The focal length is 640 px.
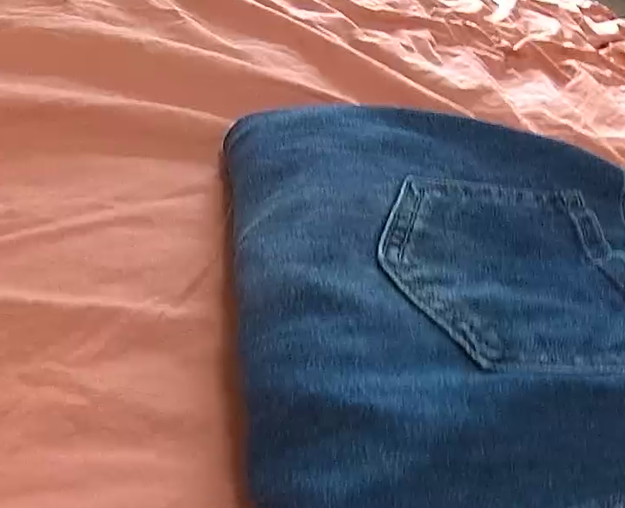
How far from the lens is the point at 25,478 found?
0.18m

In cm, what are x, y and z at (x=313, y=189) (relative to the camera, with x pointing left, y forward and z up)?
(0.0, 27.5, 2.8)

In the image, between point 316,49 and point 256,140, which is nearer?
point 256,140

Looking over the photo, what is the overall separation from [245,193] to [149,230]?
0.152 feet

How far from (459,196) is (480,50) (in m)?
0.36

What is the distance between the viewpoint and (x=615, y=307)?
264mm

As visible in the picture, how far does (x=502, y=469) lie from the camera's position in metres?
0.19

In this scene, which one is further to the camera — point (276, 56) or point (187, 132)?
point (276, 56)

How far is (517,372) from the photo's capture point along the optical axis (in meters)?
0.21

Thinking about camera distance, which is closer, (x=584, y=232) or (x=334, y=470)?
(x=334, y=470)

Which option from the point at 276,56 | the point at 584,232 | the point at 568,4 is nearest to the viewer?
the point at 584,232

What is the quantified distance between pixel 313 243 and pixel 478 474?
10.8cm

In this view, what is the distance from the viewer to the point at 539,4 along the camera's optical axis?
816mm

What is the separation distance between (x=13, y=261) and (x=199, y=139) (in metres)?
0.13

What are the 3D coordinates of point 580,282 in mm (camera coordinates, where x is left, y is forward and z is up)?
(-124, 279, -10)

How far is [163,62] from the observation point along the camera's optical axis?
15.02 inches

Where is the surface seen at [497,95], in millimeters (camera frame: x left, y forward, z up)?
(-143, 486, 130)

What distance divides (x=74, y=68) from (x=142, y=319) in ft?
0.66

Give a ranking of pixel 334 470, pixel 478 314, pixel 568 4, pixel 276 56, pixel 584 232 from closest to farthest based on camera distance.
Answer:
pixel 334 470 → pixel 478 314 → pixel 584 232 → pixel 276 56 → pixel 568 4

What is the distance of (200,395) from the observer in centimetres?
22.7

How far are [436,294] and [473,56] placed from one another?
411mm

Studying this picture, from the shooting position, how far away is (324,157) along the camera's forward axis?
0.963 ft

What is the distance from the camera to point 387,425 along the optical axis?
190 mm
